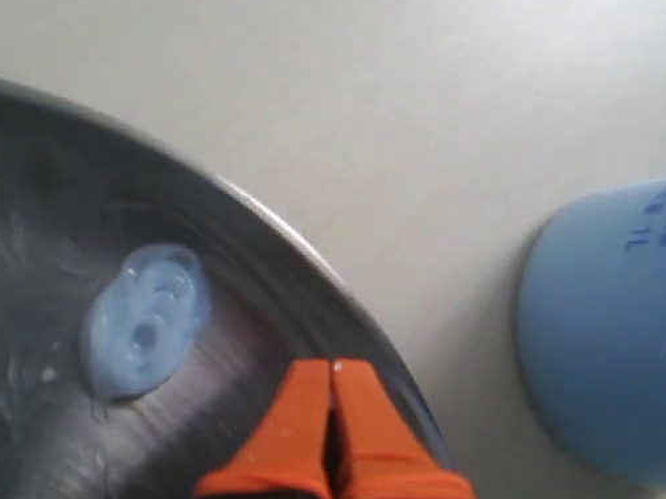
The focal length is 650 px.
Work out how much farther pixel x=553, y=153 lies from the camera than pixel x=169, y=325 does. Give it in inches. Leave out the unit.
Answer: 2.1
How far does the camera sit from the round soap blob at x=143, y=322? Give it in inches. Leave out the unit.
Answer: 5.7
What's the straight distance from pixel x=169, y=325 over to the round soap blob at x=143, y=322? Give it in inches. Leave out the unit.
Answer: 0.2
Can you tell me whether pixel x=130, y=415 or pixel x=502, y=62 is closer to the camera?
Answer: pixel x=130, y=415
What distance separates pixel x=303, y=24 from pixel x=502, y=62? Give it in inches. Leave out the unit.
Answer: 2.5
